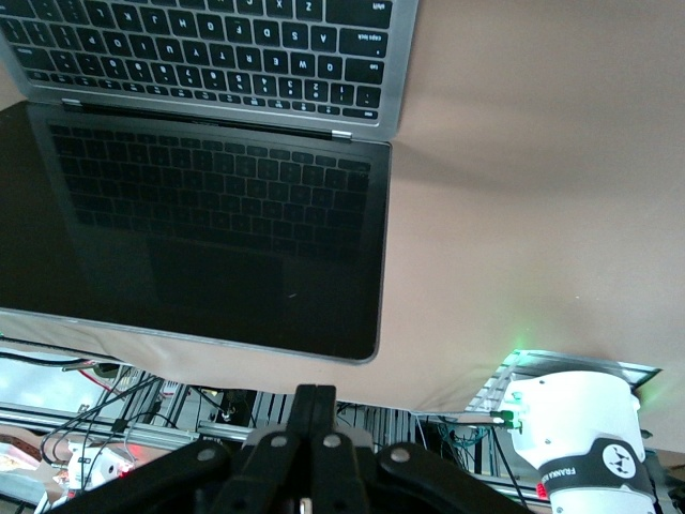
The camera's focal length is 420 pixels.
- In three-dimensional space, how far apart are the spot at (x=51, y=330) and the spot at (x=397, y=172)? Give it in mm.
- 623 mm
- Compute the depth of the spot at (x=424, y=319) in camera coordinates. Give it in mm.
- 513 mm
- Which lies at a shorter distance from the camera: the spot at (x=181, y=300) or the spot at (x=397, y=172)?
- the spot at (x=181, y=300)
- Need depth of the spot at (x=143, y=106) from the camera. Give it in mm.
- 323 mm
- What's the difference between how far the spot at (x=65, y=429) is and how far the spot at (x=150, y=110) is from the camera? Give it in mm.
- 896 mm
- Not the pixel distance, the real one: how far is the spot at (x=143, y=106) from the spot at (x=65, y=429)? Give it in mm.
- 1288 mm
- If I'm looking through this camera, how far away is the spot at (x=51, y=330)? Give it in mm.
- 654 mm
